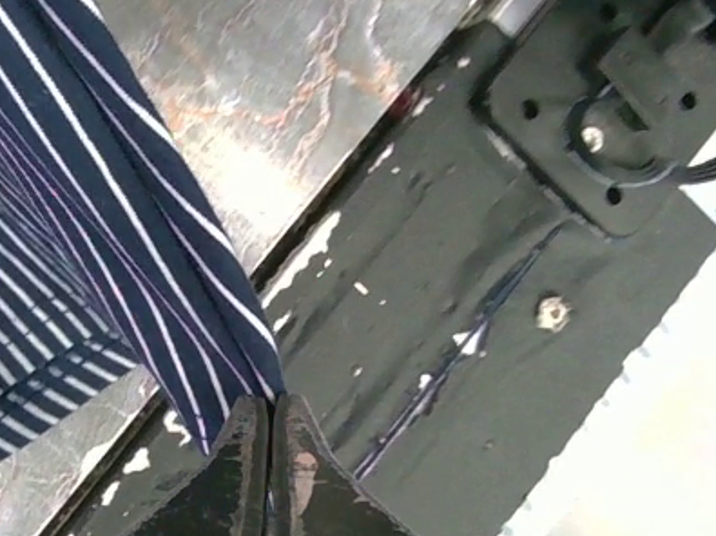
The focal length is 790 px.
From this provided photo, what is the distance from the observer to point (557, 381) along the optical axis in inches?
10.39

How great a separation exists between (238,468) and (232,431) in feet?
0.05

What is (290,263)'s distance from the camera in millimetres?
235

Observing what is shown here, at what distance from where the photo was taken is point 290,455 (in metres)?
0.11

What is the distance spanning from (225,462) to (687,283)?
21.8 cm

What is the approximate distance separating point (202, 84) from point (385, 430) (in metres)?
0.12

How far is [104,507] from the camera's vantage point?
22.1 cm

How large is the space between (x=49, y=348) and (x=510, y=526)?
159 mm

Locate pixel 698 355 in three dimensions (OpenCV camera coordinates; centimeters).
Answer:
(11.7, 3.1, 28.1)

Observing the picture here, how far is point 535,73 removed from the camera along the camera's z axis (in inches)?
9.80

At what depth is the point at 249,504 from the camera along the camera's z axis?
3.56 inches

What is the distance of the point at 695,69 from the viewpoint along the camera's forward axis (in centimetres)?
26.3

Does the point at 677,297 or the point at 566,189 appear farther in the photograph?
the point at 677,297

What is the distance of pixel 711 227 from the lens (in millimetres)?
279

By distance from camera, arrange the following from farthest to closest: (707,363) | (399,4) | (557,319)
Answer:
(707,363) → (557,319) → (399,4)

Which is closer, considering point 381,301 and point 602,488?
point 381,301

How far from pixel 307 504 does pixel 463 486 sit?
0.18m

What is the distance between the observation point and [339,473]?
0.10 meters

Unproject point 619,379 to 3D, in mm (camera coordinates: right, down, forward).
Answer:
(87, 38, 271)

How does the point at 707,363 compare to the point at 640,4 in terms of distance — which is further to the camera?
the point at 707,363

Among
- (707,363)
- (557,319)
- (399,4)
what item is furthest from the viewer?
(707,363)

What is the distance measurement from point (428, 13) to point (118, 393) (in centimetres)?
14.7

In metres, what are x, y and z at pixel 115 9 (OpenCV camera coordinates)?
(-0.068, -0.071, 0.215)
